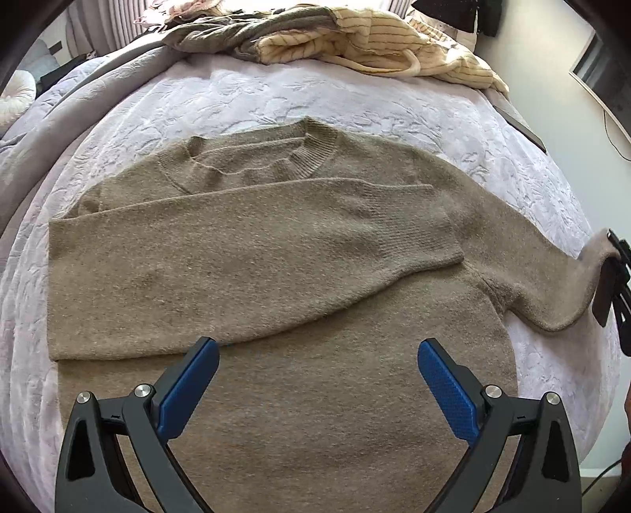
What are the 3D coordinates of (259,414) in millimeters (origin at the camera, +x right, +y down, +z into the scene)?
(-38, 97, 136)

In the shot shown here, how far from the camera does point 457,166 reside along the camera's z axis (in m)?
0.25

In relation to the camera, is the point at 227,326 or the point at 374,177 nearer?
the point at 227,326

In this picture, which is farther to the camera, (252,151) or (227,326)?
(252,151)

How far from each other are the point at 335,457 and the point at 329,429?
22 mm

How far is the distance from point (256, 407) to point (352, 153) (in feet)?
0.80

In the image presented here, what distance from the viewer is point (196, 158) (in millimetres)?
212

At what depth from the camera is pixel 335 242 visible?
0.639 ft

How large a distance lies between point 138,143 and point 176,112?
7.0cm

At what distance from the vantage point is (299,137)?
231mm

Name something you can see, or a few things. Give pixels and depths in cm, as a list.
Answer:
- white textured cover (355, 99): 27.2 cm
- tan knit sweater (300, 395): 14.5 cm

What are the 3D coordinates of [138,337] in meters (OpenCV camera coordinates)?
(-0.137, 0.054, 0.144)

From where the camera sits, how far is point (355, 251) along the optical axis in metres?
0.20

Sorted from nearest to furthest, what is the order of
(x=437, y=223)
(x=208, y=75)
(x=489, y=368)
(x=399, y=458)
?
1. (x=399, y=458)
2. (x=489, y=368)
3. (x=437, y=223)
4. (x=208, y=75)

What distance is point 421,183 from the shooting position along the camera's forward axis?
235mm

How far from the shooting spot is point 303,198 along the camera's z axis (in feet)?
0.69

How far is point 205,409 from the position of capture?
133mm

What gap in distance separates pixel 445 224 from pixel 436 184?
56mm
